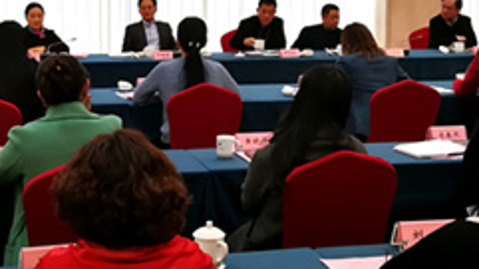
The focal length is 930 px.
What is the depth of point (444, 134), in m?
4.487
